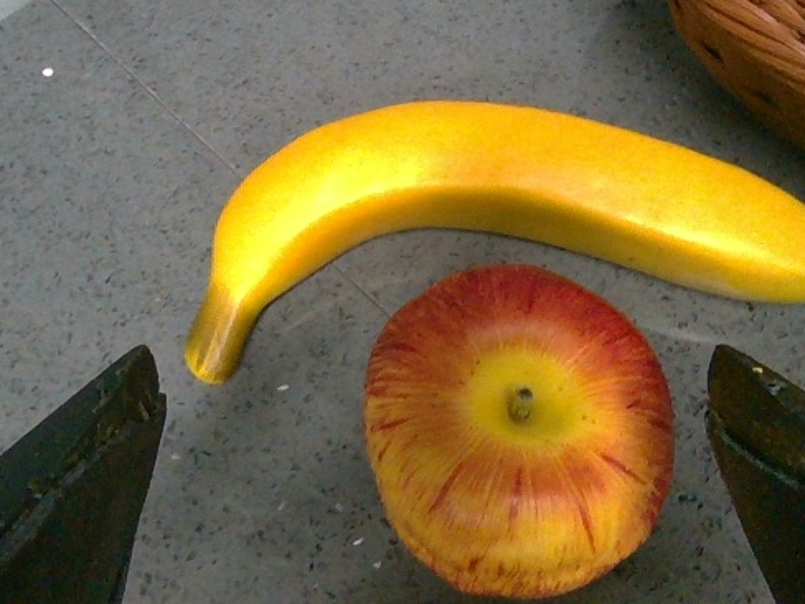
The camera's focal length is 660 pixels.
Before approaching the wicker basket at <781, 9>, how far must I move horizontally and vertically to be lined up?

Correction is 10.5 centimetres to the right and 3.0 centimetres up.

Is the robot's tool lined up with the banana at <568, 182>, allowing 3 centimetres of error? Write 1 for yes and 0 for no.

0

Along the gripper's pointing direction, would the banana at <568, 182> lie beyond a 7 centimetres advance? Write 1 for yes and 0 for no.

1

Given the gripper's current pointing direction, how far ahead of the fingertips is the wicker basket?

10.4 centimetres more.

